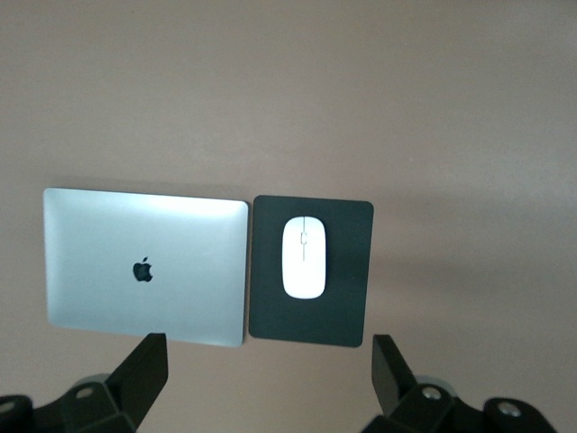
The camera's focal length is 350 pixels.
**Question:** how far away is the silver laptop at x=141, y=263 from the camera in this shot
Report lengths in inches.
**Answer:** About 19.7 in.

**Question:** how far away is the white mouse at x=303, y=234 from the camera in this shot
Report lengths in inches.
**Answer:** About 18.6 in.

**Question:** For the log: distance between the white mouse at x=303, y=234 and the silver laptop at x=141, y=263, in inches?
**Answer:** Looks like 9.4 in.

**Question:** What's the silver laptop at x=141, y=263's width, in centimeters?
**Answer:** roughly 21.0 cm

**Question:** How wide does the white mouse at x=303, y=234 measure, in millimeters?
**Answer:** It measures about 59 mm.

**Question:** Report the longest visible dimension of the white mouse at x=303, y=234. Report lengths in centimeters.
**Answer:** About 11.4 cm.

